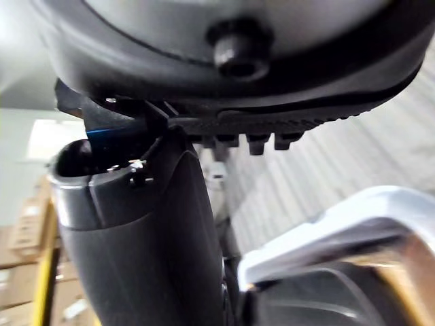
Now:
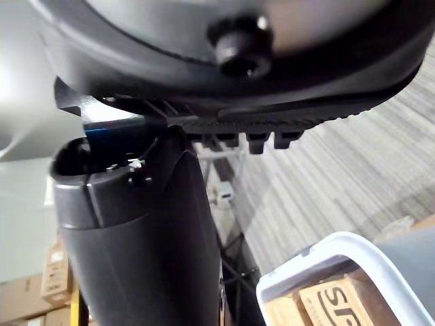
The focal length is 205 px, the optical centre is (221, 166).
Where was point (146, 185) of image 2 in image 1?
on the gripper
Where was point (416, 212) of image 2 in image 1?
hidden
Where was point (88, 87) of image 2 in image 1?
on the gripper
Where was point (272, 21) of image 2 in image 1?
moved
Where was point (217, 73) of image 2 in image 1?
on the gripper
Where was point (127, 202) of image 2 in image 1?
on the gripper
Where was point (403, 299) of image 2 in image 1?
out of view
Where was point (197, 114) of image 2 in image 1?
on the gripper
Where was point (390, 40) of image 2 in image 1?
on the gripper
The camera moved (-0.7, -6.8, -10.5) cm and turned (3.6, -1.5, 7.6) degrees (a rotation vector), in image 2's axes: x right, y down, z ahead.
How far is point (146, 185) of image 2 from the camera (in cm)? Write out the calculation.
Match in image 1: it moves with the camera, so can't triangulate
Depth ≈ 5.7 cm
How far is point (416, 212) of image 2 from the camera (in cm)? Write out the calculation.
Match in image 1: hidden, so can't triangulate
Depth ≈ 63.9 cm
